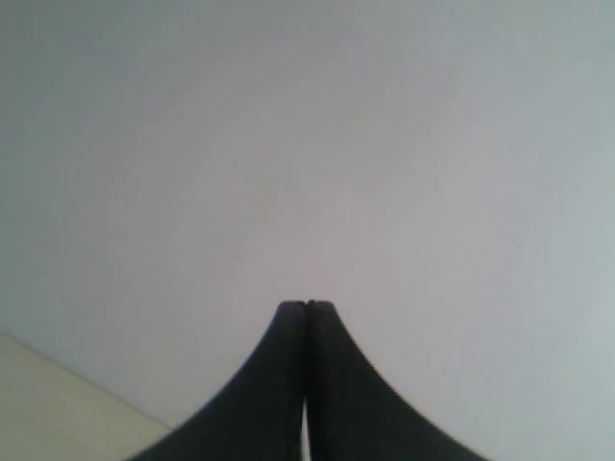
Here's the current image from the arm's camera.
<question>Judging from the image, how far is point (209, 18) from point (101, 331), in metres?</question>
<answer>0.42</answer>
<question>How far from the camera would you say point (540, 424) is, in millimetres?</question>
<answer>691</answer>
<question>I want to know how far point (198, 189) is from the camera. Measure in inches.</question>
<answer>24</answer>
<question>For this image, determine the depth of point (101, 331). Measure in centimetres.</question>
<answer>63</answer>
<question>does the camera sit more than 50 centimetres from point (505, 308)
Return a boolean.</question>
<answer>True</answer>
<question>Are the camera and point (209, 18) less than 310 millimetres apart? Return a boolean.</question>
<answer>False</answer>
